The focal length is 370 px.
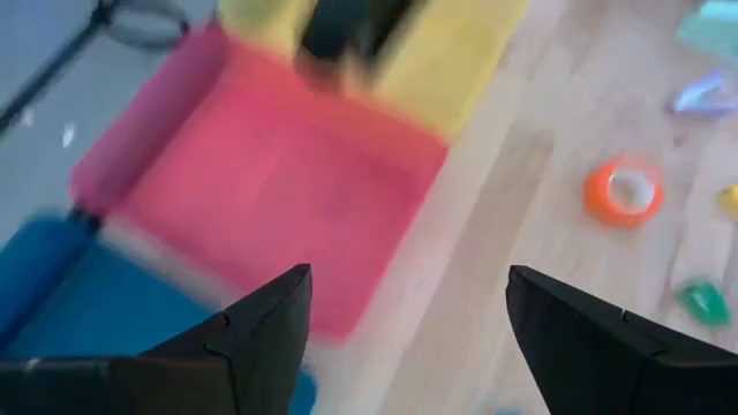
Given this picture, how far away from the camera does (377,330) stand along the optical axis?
1.074 feet

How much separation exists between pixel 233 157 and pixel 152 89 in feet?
0.292

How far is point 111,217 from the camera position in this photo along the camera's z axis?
342 millimetres

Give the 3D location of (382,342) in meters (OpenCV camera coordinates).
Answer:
(0.009, 0.114, 0.324)

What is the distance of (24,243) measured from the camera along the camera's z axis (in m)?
0.282

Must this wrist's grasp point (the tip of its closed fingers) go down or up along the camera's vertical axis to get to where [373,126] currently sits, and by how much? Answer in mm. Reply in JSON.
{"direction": "up", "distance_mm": 97}

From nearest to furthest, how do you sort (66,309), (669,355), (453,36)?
(669,355), (66,309), (453,36)

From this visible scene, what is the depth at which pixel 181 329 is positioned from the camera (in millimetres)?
323

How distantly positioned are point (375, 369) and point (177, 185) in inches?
10.01

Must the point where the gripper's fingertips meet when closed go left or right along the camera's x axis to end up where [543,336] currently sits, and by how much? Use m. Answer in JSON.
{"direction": "right", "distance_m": 0.030}

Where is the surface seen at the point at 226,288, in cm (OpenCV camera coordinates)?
(-13.1, 6.9, 33.4)

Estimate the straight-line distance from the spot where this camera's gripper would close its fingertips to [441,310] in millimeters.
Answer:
240

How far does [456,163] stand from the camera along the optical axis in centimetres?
37.6

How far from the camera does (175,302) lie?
32.9cm

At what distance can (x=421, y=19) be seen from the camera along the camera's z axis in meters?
0.426

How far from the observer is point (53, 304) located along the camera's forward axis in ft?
1.068

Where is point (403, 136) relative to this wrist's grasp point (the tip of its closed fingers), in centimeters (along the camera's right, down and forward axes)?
(1.7, -8.5, 22.1)

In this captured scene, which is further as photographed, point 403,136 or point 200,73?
point 200,73

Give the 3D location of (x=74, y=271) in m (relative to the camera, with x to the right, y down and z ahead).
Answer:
(-0.269, 0.054, 0.334)

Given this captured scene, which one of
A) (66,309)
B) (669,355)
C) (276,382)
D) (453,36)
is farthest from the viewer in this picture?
(453,36)

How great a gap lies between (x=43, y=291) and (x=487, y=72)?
0.473 metres

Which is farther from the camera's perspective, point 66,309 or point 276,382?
point 66,309

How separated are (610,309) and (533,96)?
37.7cm

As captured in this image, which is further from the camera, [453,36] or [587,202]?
[453,36]

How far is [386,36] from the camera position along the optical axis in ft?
0.772

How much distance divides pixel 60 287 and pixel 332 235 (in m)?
0.246

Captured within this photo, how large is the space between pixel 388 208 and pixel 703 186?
0.322m
